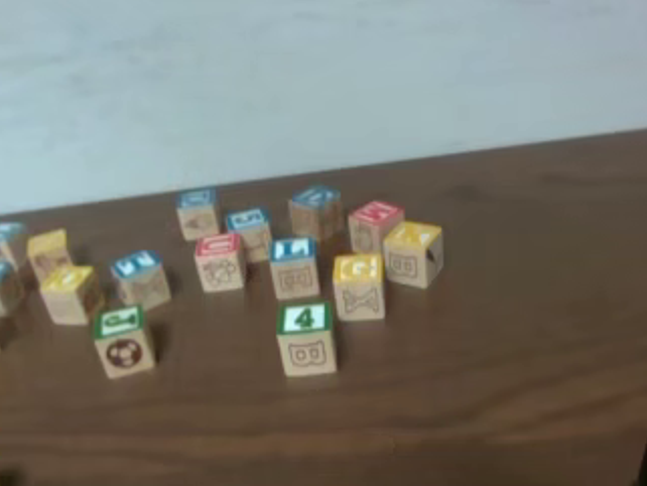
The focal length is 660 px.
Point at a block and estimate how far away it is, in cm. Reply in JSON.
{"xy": [307, 351], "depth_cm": 37.0}
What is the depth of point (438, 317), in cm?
40.6
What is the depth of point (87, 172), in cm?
63.3
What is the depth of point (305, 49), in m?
0.57
